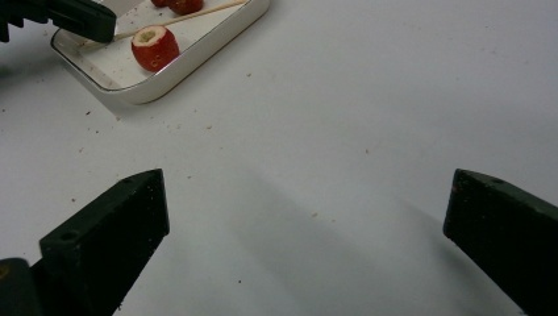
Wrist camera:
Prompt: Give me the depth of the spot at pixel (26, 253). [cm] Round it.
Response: 14

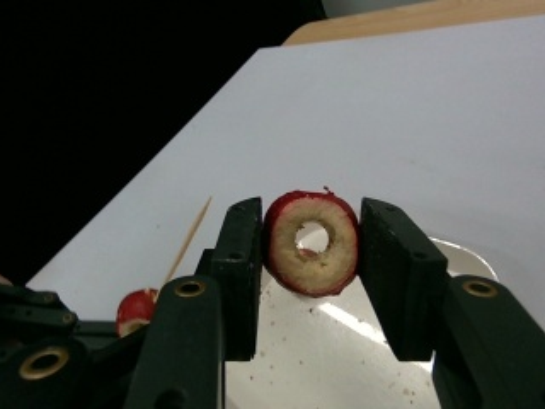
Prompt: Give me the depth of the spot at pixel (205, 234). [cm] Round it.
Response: 35

